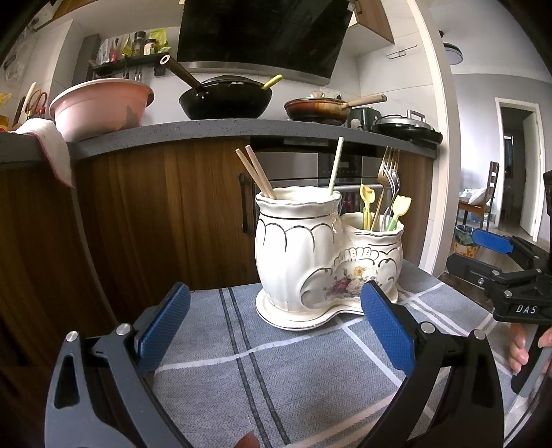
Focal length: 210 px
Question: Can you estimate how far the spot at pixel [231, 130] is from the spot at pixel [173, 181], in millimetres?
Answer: 182 mm

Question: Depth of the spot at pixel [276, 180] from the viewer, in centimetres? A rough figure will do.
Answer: 56 cm

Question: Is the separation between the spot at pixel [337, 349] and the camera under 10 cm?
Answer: Nope

